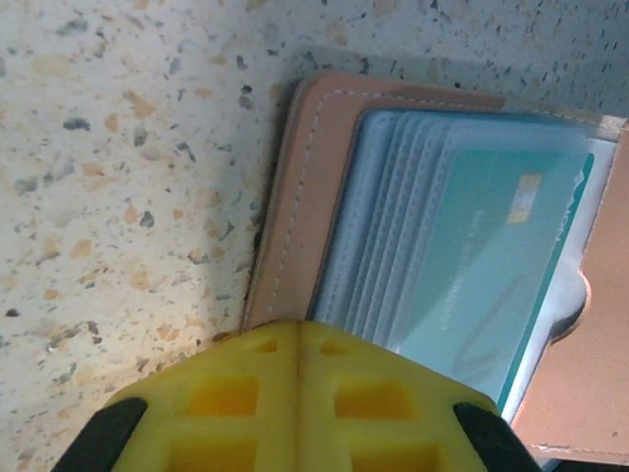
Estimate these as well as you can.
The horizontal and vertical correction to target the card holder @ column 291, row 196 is 1 mm left and 33 mm up.
